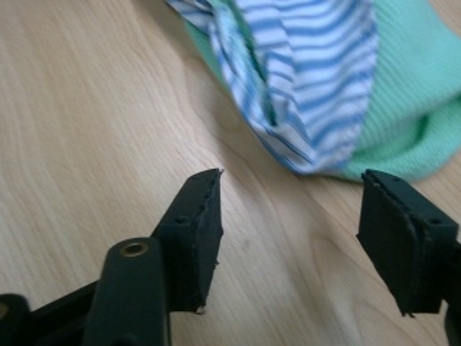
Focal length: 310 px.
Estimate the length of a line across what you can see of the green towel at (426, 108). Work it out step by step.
Real size ≈ 7.4 cm
Opposite edges: (412, 179), (444, 25)
Size in pixels = sqrt((444 - 412)^2 + (179 - 25)^2) = 157 px
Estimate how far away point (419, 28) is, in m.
0.137
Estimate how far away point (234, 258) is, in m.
0.113
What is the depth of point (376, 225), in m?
0.088
